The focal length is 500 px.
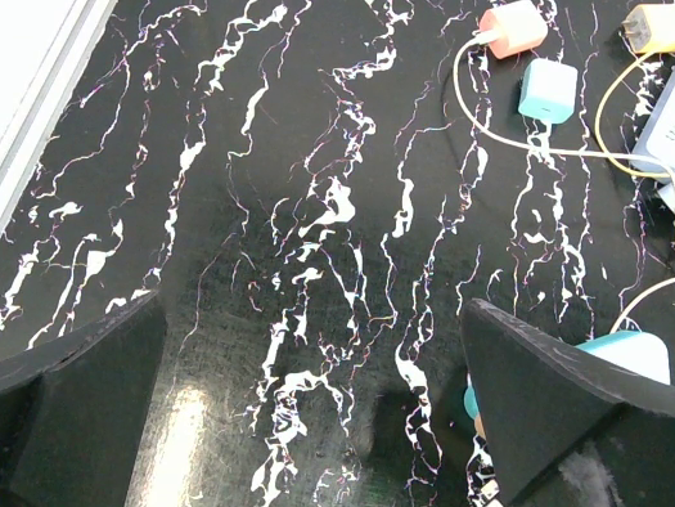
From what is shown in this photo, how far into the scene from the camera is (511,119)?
443mm

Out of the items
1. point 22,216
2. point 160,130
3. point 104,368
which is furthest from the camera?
point 160,130

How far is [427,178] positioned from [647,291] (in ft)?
0.646

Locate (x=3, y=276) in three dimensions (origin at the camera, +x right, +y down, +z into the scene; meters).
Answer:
(-0.241, 0.016, 0.353)

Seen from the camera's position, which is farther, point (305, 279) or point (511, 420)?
point (305, 279)

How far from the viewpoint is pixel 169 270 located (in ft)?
1.207

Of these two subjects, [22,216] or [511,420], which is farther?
[22,216]

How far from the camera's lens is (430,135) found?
42.8 centimetres

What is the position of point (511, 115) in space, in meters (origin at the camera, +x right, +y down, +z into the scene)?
(0.153, -0.122, 0.444)

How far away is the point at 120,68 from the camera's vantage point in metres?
0.414

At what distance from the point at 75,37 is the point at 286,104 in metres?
0.194

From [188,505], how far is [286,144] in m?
0.272

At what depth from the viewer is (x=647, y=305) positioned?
40.3 cm

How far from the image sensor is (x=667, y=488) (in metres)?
0.066

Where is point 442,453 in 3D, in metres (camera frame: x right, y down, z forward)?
(0.073, 0.139, 0.352)

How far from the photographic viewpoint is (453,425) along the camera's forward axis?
14.11 inches

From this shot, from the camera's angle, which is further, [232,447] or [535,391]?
[232,447]

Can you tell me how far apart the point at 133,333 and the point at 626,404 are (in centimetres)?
10.1

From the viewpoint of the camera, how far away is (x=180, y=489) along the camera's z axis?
0.326m

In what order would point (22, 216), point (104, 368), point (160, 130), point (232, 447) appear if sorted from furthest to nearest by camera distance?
point (160, 130) → point (22, 216) → point (232, 447) → point (104, 368)

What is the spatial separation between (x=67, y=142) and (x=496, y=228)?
0.351 meters

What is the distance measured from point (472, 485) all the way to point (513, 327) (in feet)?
0.901

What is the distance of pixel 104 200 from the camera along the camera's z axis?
1.240 ft
